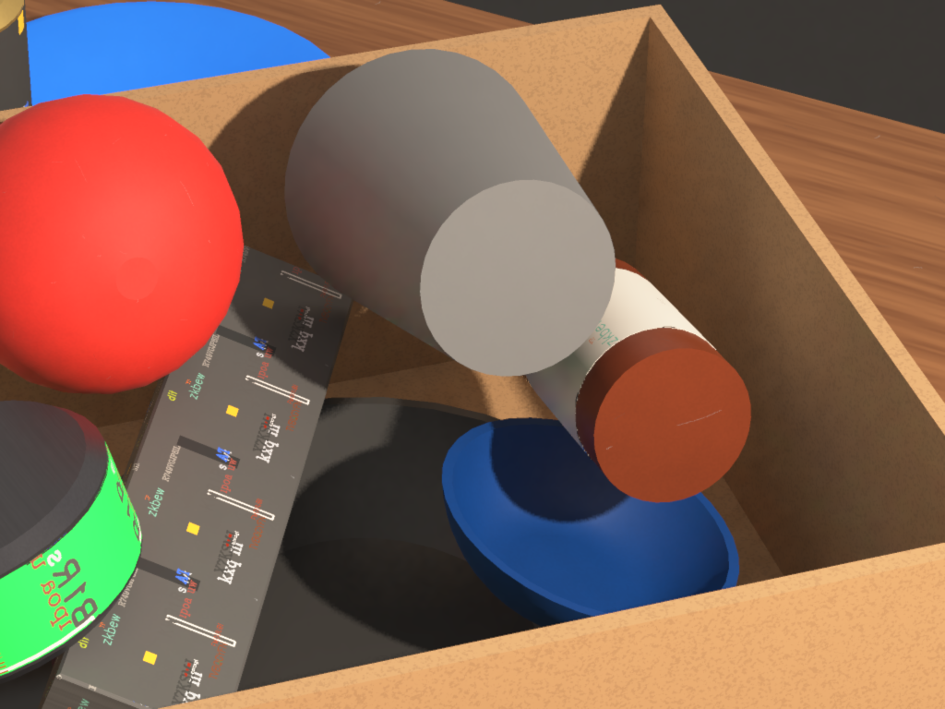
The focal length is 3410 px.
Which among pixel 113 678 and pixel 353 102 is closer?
pixel 113 678

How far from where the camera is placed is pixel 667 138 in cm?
103.2

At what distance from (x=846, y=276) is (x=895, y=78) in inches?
82.16

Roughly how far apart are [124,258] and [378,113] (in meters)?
0.09

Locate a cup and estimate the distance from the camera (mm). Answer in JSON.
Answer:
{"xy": [449, 212], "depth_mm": 885}

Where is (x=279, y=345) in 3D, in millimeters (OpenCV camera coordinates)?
(-54, -2, 960)

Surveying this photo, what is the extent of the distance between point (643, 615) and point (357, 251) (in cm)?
16.0

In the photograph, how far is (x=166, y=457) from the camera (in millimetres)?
907

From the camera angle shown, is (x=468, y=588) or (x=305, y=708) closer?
(x=305, y=708)

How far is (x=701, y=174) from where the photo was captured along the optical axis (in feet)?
3.31

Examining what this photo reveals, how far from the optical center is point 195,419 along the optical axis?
0.92 metres

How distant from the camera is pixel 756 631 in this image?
0.82 metres

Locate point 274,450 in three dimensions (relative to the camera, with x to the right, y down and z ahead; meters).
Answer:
(-0.054, 0.026, 0.926)

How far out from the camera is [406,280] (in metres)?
0.90

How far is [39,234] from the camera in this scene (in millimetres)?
884

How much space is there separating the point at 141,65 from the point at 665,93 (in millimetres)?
251

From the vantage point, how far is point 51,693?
2.746 ft

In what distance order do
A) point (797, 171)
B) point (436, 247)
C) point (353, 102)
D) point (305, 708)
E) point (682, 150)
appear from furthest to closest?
1. point (797, 171)
2. point (682, 150)
3. point (353, 102)
4. point (436, 247)
5. point (305, 708)
